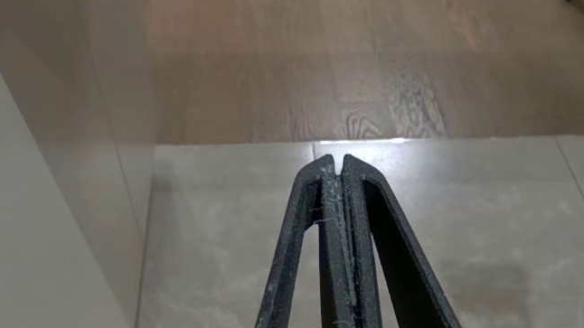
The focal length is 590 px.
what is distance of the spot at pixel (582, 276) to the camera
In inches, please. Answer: 47.4
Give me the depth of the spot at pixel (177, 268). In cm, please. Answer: 117.5
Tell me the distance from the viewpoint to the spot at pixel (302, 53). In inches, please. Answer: 67.4
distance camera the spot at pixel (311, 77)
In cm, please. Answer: 163.9
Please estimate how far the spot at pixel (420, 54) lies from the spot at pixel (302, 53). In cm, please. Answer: 34.2
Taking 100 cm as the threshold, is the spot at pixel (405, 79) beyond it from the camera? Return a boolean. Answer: True
